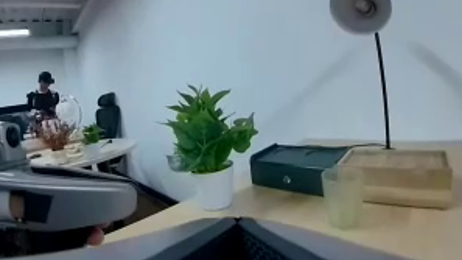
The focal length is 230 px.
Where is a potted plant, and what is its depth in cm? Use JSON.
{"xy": [204, 136], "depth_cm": 48.3}
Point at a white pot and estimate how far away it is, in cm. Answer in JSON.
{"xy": [215, 187], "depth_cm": 48.6}
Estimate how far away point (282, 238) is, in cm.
8.1
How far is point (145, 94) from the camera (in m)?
2.00
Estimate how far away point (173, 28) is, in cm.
157.7
